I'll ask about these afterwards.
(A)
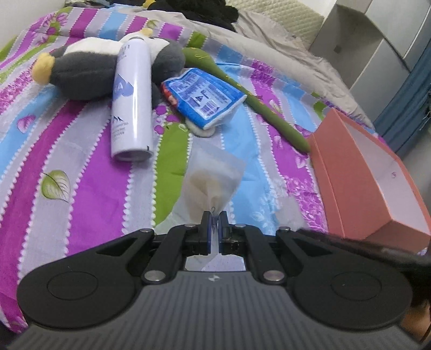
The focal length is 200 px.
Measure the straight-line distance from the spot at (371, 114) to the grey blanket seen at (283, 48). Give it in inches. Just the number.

71.2

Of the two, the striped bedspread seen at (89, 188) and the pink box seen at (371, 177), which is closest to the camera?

striped bedspread

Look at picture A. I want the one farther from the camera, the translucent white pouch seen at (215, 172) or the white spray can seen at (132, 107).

white spray can

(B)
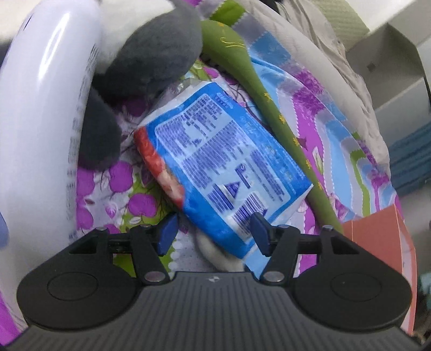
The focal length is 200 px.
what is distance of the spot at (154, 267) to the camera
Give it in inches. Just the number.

2.5

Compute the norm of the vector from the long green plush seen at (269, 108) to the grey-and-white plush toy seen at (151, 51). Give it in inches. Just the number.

7.7

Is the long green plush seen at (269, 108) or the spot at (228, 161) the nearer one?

spot at (228, 161)

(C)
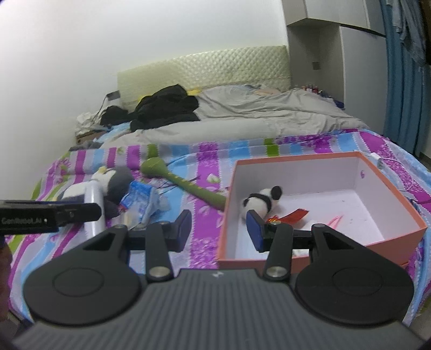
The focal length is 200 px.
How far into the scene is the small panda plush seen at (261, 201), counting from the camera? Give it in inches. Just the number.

17.4

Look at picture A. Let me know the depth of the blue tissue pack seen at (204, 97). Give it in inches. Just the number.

13.8

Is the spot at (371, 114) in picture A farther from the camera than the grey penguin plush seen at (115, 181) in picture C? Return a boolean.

True

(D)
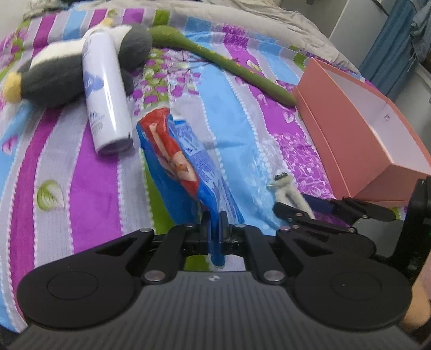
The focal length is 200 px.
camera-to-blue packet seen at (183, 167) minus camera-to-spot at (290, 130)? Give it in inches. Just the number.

-9.5

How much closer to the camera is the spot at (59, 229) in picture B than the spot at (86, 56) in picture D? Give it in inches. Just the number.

6.1

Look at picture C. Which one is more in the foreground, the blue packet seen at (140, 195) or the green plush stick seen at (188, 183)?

blue packet

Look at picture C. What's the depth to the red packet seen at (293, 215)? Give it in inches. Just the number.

16.1

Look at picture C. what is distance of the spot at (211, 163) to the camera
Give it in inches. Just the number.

28.7

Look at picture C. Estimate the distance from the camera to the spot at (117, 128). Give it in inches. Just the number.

61.8

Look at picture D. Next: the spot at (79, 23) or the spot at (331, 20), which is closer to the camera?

spot at (79, 23)

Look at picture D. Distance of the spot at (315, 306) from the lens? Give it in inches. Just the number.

1.6

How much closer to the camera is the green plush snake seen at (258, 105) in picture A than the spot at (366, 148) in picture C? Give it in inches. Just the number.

6.6

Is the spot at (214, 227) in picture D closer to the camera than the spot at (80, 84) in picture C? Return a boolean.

True

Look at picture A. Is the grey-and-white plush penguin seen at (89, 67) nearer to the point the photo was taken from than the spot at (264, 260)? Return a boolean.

False

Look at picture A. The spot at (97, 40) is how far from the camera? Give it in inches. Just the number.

10.3

